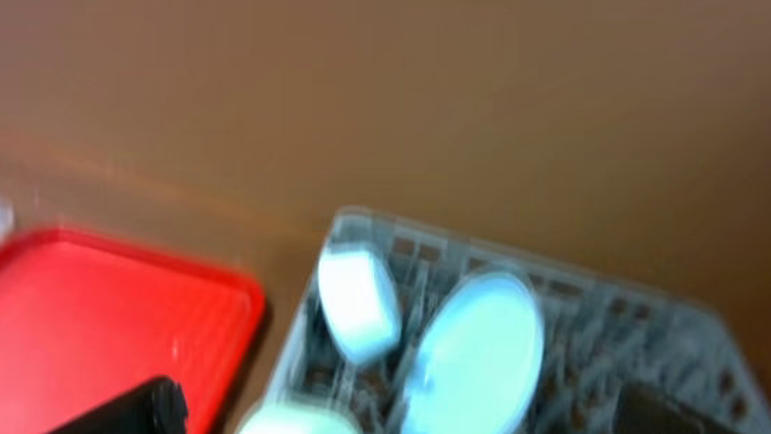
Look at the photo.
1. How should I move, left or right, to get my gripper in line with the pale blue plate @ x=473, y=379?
right
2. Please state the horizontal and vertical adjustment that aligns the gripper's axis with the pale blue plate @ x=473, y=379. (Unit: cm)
right by 6.5 centimetres; down by 21.5 centimetres
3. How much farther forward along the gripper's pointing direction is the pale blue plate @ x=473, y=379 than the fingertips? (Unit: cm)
24.2 centimetres
